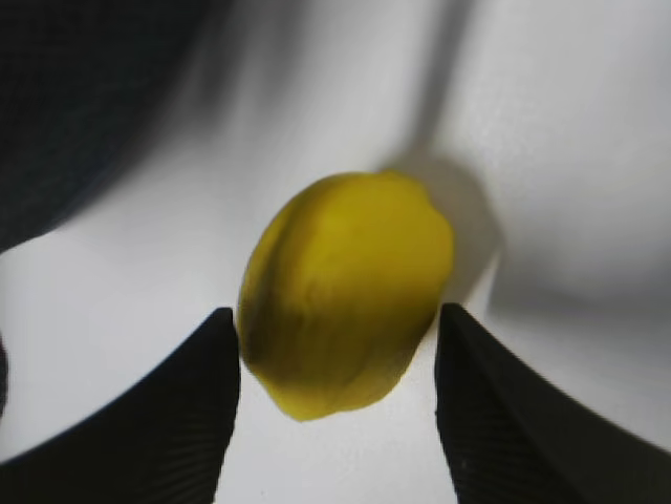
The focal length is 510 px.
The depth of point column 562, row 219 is 12.7 centimetres.
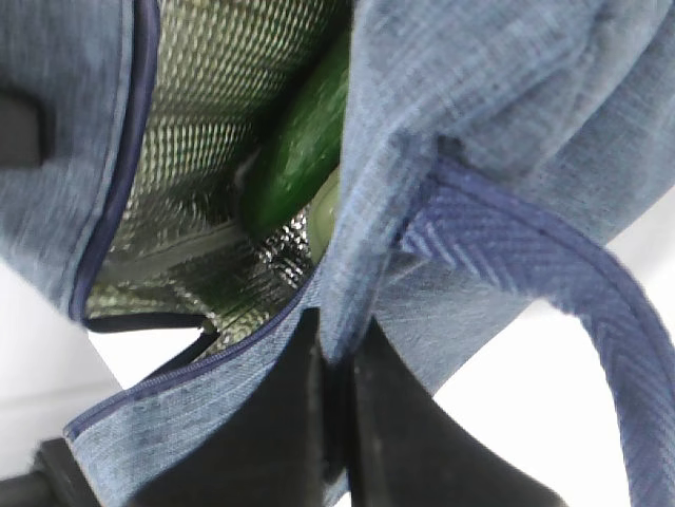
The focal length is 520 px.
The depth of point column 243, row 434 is 7.1 centimetres.
